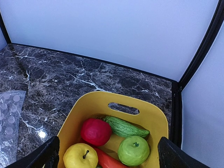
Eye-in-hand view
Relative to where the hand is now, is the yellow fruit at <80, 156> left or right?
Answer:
left
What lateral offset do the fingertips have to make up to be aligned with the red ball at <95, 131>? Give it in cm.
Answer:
3.0 cm left
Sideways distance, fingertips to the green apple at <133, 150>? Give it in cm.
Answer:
5.3 cm right
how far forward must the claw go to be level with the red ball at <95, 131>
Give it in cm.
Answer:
12.0 cm
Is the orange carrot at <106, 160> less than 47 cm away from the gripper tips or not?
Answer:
yep
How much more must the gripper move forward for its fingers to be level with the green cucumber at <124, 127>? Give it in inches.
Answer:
6.2 in
